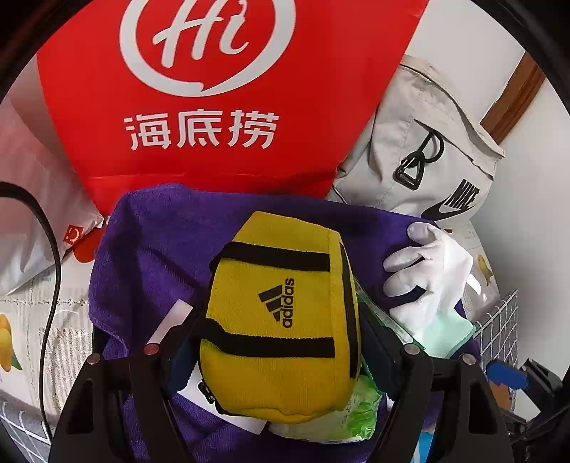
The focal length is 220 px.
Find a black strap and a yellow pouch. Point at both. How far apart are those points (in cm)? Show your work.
Black strap: pixel (280, 258), depth ≈ 11.4 cm
Yellow pouch: pixel (280, 332), depth ≈ 9.5 cm
Offset across the image ≈ 3.3 cm
Depth offset = 11.4 - 9.5 = 1.9 cm
Straight-line distance = √(offset across the image² + depth offset²) = √(3.3² + 1.9²) = 3.8 cm
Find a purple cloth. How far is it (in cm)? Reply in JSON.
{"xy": [163, 235], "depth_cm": 15.4}
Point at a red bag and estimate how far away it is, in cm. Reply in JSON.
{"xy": [220, 95], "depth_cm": 9.4}
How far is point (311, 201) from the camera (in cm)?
17.9
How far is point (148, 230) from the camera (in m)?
0.149
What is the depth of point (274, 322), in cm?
9.7
